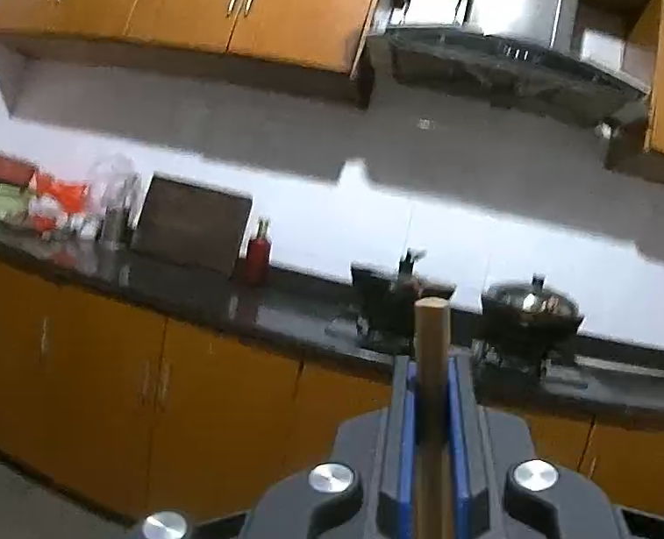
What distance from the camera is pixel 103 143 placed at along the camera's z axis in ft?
6.734

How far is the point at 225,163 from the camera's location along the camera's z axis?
1.967m

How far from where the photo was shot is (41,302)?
4.825 feet

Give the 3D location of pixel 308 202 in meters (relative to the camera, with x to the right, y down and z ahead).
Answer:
(-0.087, -0.236, 1.917)

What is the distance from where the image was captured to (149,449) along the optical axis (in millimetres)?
1430

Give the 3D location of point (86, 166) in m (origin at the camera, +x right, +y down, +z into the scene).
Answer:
(-1.045, -0.409, 2.065)

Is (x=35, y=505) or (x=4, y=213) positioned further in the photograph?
(x=4, y=213)

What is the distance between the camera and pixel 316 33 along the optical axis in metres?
1.521

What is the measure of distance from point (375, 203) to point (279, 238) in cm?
36.8

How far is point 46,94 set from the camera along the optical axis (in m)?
2.112

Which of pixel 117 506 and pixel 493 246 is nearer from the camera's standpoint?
pixel 117 506

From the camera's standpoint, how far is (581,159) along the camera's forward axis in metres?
1.760

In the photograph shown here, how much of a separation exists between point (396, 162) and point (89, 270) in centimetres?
109.0

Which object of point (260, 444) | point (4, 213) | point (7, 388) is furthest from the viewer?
point (4, 213)

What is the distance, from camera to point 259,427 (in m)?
1.371

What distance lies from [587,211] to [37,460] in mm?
2095

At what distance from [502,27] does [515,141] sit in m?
0.449

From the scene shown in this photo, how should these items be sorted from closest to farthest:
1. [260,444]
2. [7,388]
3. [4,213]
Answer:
1. [260,444]
2. [7,388]
3. [4,213]

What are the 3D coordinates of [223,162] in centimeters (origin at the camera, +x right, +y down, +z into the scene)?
(-41.5, -39.2, 196.9)

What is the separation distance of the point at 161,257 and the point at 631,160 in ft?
5.559

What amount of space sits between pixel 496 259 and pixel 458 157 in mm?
387

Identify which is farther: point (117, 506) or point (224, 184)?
point (224, 184)

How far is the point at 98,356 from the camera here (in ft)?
4.726
